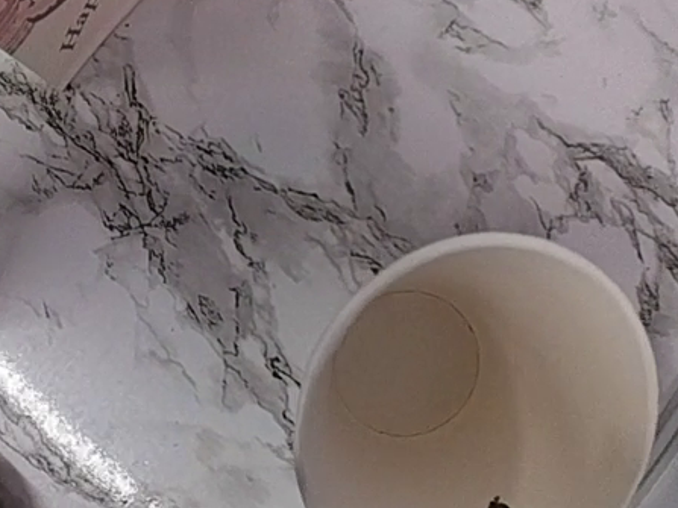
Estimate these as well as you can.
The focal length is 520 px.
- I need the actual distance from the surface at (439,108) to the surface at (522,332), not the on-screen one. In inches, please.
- 4.2 inches
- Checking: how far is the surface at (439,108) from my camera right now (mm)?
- 221 millimeters
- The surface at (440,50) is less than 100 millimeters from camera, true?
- No
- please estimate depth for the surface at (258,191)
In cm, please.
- 21.5 centimeters
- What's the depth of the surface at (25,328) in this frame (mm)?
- 205 millimeters
